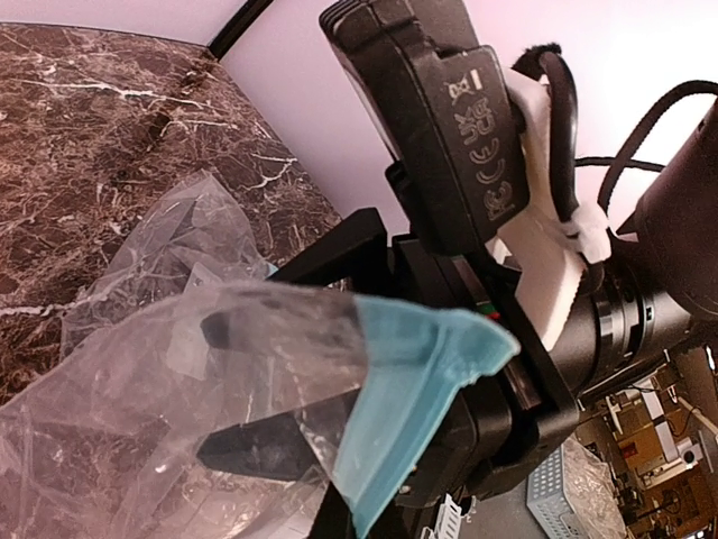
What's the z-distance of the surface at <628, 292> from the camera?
12.2 centimeters
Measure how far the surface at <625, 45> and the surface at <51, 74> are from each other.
80.4 centimeters
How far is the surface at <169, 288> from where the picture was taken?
29.5 centimeters
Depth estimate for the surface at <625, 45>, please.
44.0 centimeters
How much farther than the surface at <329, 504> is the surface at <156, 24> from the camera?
43.0 centimeters
